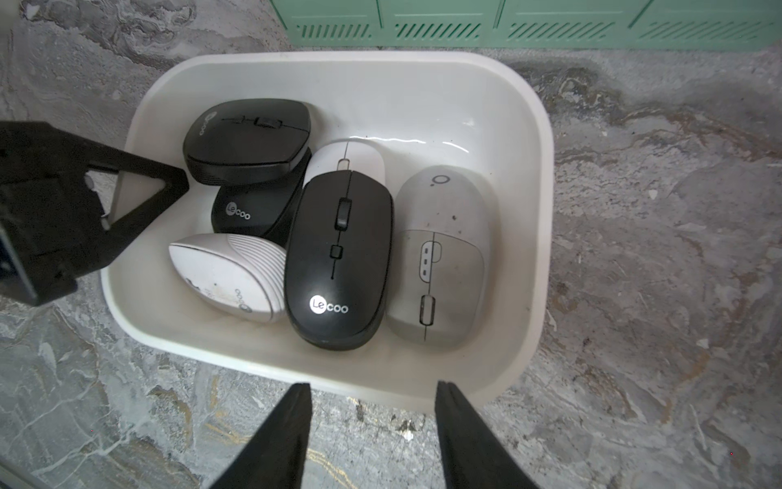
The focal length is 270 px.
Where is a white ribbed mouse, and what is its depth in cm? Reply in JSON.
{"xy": [229, 274], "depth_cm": 17.1}
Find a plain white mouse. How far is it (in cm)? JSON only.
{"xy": [347, 158], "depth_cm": 18.5}
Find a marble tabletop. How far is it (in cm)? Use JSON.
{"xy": [635, 296], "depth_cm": 17.0}
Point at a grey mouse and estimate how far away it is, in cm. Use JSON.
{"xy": [440, 254], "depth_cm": 15.6}
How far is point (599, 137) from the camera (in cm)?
18.5
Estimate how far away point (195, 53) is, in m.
0.26
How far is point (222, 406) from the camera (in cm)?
21.1
